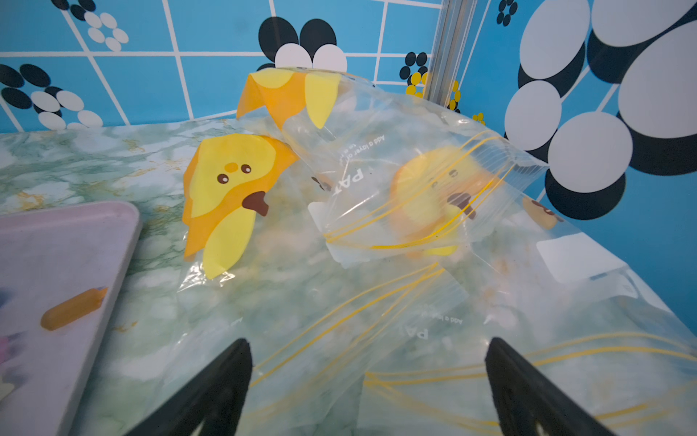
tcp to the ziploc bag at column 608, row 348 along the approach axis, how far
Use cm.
The ziploc bag at column 608, row 348 is 5.7 centimetres ahead.
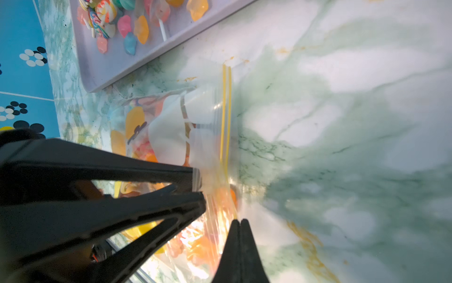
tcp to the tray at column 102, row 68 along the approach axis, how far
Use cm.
The tray at column 102, row 68 is 18.4 centimetres ahead.
